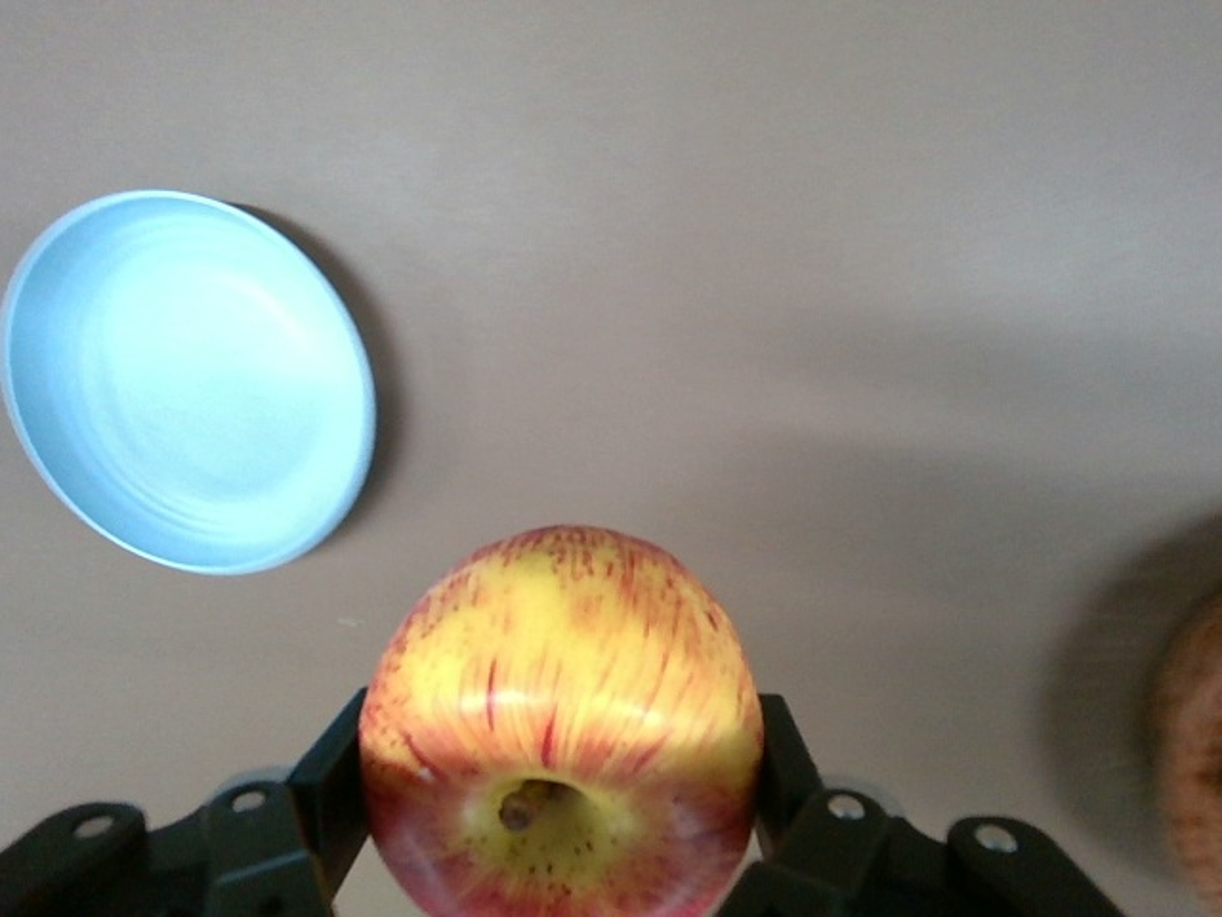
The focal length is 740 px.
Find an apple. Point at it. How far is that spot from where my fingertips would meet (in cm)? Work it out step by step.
Where the fingertips would meet: pixel (570, 746), depth ≈ 16.4 cm
Apple: pixel (562, 725), depth ≈ 10.7 cm
Forward = object depth − fingertip depth = 10.7 − 16.4 = -5.7 cm
Right of the fingertips ≈ 0.2 cm
Down from the fingertips ≈ -2.5 cm
Total distance = √(forward² + right² + down²) = √((-5.7)² + 0.2² + (-2.5)²) = 6.2 cm
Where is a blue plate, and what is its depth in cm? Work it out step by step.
Position in the image: (188, 381)
Edge pixels: (189, 195), (189, 568)
Size in pixels = 568 − 195 = 373 px
Physical size ≈ 19.5 cm
Depth = focal length × physical size ÷ size in pixels = 740 × 19.5 ÷ 373 = 38.7 cm
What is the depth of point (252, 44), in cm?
35.0
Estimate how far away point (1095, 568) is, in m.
0.382
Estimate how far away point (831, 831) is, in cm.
10.4
